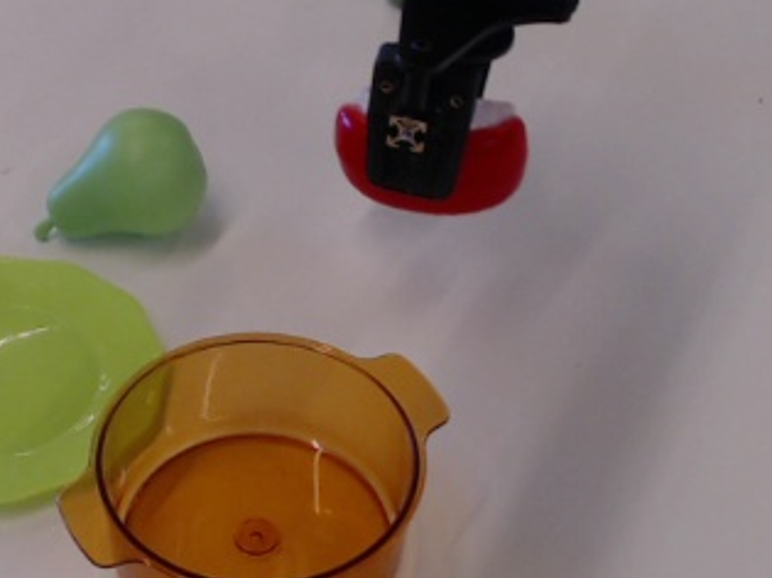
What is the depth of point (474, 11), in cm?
40.3
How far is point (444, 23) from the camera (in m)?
0.40
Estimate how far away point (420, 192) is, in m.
0.44
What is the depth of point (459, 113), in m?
0.41
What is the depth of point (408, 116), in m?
0.40
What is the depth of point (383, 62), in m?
0.41
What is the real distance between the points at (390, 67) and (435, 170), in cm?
4.0
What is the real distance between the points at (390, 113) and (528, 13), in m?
0.05
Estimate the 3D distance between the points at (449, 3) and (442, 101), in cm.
2.6
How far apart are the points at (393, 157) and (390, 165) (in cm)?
0.3
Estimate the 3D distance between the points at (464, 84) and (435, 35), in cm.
1.8
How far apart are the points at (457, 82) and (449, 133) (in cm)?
1.6
